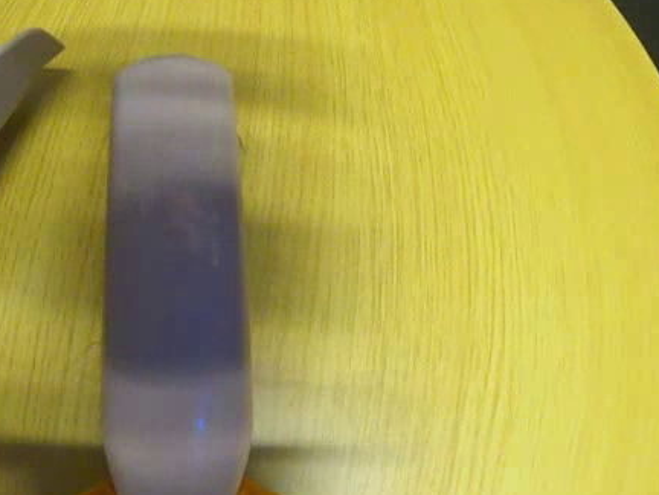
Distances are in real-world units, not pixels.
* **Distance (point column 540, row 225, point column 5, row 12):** 25.4 cm
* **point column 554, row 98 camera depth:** 22.5 cm
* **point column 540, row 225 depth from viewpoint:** 19.3 cm
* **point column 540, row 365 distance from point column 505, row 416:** 2.6 cm
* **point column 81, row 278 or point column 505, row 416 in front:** point column 81, row 278
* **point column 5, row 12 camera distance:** 16.3 cm
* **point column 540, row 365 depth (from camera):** 17.4 cm
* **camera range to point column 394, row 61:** 19.9 cm
